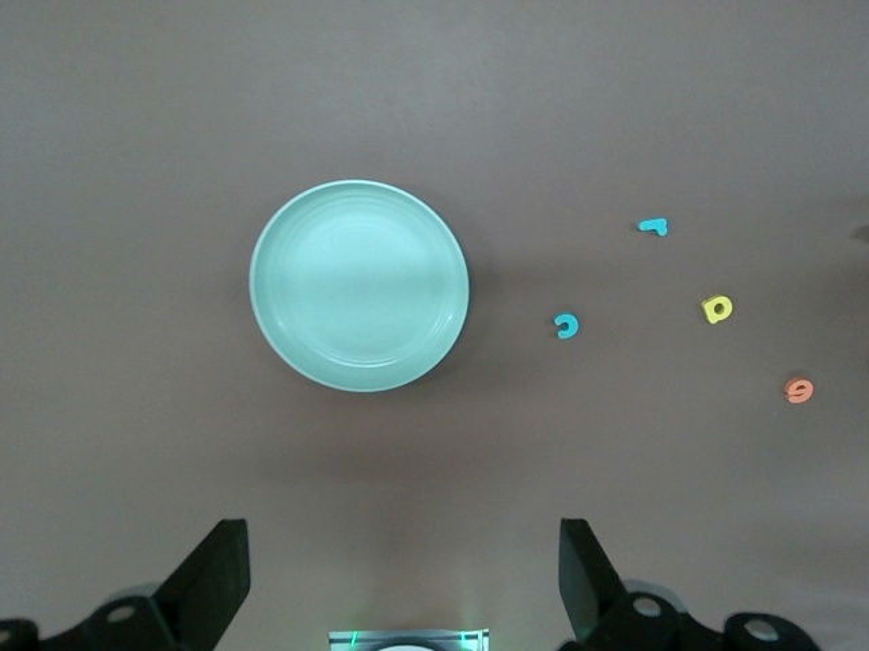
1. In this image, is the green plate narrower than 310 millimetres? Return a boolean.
true
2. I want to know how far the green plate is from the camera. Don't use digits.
four hundred ninety-eight millimetres
